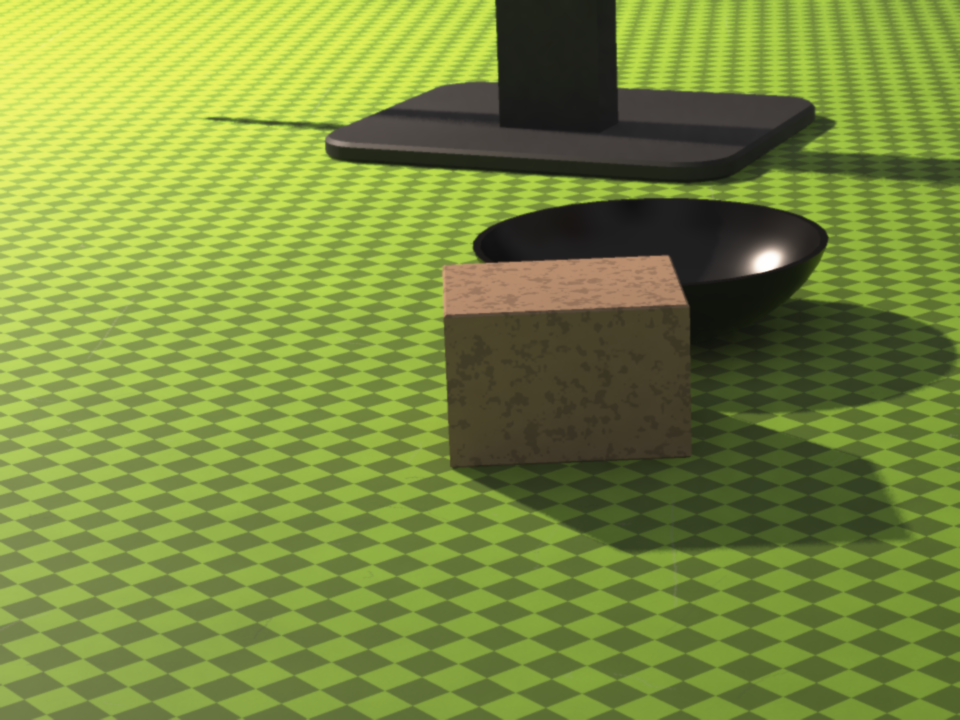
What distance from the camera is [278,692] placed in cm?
59.4

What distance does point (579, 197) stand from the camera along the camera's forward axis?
3.582 feet

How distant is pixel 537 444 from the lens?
74.4 cm

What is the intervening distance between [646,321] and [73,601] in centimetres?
19.8

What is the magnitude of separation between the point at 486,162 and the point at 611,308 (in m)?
0.426

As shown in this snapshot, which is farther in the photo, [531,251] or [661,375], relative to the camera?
[531,251]

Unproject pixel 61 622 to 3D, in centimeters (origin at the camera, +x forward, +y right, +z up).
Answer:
(64.1, -11.4, -7.1)

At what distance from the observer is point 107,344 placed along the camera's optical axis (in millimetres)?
893

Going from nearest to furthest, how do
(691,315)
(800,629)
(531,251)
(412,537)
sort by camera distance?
1. (800,629)
2. (412,537)
3. (691,315)
4. (531,251)

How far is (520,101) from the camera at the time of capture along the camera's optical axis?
1.193 meters

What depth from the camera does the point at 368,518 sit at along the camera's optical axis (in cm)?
70.7

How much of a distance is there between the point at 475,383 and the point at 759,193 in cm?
38.0

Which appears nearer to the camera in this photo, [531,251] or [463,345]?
[463,345]

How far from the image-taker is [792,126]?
119.4cm

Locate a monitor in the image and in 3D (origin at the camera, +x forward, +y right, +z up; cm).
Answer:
(571, 112), at (118.3, 4.6, 12.4)

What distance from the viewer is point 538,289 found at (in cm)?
75.6

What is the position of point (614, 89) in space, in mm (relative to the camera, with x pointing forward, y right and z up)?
(1192, 68, 137)

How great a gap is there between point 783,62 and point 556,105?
0.860ft
